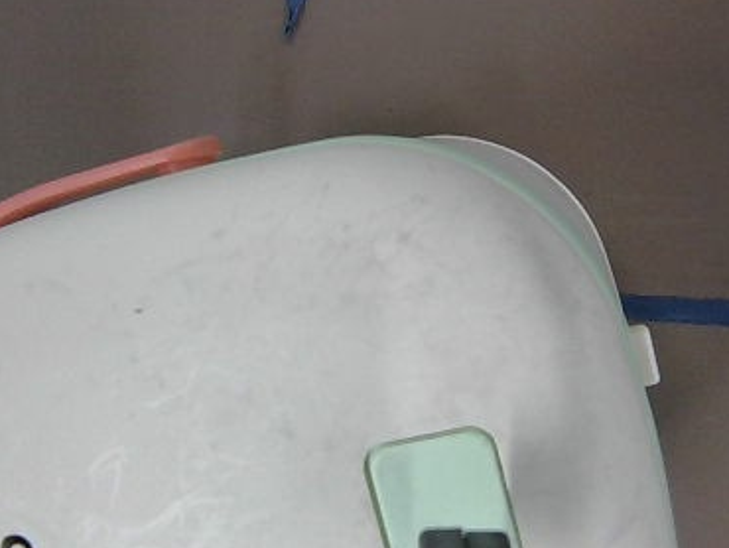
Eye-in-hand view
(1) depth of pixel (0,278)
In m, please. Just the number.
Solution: 0.194
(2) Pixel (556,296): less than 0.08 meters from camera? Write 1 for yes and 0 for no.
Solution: 0
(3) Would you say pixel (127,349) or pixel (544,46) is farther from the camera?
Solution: pixel (544,46)
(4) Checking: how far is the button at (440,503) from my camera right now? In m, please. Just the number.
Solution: 0.174
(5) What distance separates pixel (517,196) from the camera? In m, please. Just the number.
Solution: 0.184
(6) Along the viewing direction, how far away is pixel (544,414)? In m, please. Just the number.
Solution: 0.170
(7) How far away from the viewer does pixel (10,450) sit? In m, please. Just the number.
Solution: 0.194
